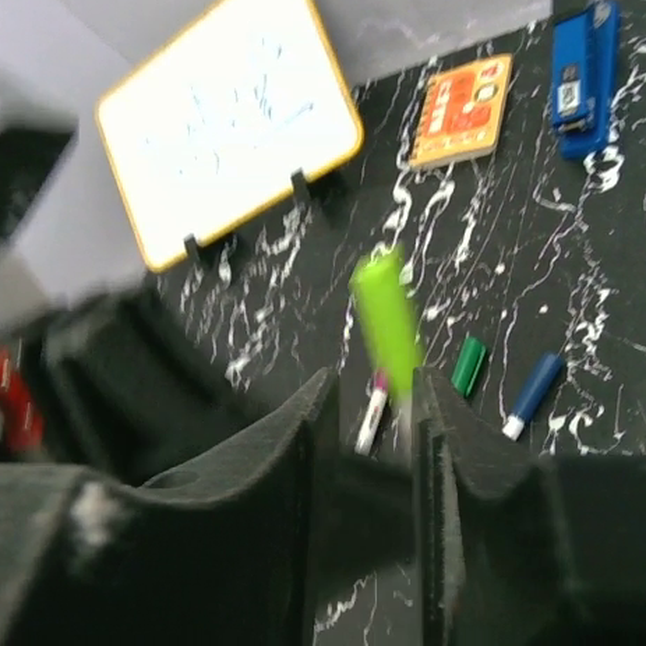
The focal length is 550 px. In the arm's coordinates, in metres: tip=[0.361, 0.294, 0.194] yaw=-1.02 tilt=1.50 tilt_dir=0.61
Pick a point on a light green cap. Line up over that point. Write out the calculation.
Light green cap: pixel (387, 318)
Where the gripper would land: (384, 383)
Gap right in the picture ≈ 0.010 m
Gap up in the picture ≈ 0.012 m
Picture right, in the arm's axes = (cos(yaw), sin(yaw)) = (cos(-1.02), sin(-1.02)) = (0.523, -0.852)
Picture up, in the arm's axes = (-sin(yaw), cos(yaw)) = (0.852, 0.523)
Move = gap right × picture right + gap up × picture up = 0.010 × (0.523, -0.852) + 0.012 × (0.852, 0.523) = (0.015, -0.002) m
New position = tip + move = (0.361, 0.294) + (0.015, -0.002) = (0.376, 0.292) m
Length of the move = √(0.015² + (-0.002)²) = 0.015 m
Lined up before moving (within 0.02 m)? 0.015 < 0.02, so yes
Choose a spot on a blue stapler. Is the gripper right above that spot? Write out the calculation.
Blue stapler: pixel (586, 24)
Where the gripper would land: (384, 383)
Gap right in the picture ≈ 0.079 m
Gap up in the picture ≈ 0.301 m
Picture right, in the arm's axes = (cos(yaw), sin(yaw)) = (cos(-1.02), sin(-1.02)) = (0.523, -0.852)
Picture up, in the arm's axes = (-sin(yaw), cos(yaw)) = (0.852, 0.523)
Move = gap right × picture right + gap up × picture up = 0.079 × (0.523, -0.852) + 0.301 × (0.852, 0.523) = (0.298, 0.090) m
New position = tip + move = (0.361, 0.294) + (0.298, 0.090) = (0.659, 0.384) m
Length of the move = √(0.298² + 0.090²) = 0.311 m
Lined up (within 0.02 m)? 0.311 ≥ 0.02, so no
